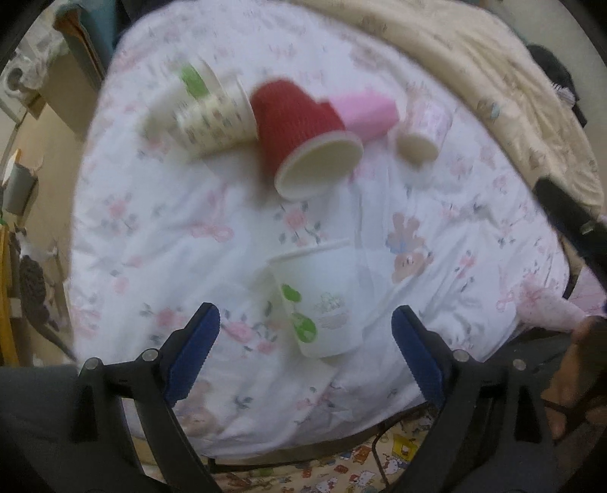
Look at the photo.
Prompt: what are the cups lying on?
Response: They're on a white floral-print sheet, apparently on a bed.

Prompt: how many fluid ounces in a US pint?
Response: There are 16 US fluid ounces in a US pint.

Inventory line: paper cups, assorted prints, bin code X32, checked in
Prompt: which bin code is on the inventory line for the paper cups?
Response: X32

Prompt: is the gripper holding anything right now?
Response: No, the jaws are empty

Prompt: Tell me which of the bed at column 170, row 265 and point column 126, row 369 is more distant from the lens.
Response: bed at column 170, row 265

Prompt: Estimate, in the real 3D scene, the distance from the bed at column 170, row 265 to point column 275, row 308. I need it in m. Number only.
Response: 0.105

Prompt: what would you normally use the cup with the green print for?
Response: Holding drinks

